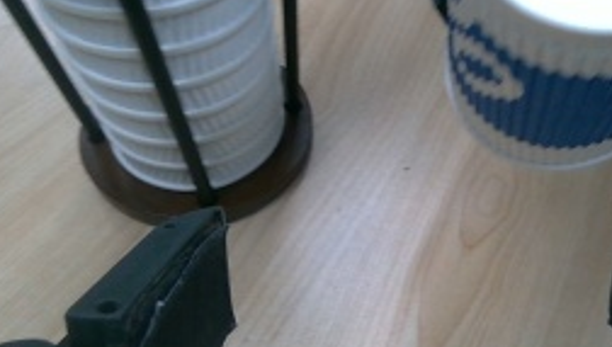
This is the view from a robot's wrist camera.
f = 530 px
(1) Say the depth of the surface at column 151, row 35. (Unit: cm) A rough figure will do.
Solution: 16
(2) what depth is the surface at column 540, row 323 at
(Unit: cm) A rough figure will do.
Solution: 20
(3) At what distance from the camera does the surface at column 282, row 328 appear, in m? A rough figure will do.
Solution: 0.21
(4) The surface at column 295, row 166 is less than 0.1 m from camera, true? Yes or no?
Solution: no
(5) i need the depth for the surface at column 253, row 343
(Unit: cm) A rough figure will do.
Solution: 21
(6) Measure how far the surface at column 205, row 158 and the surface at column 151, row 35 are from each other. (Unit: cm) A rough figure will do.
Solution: 7
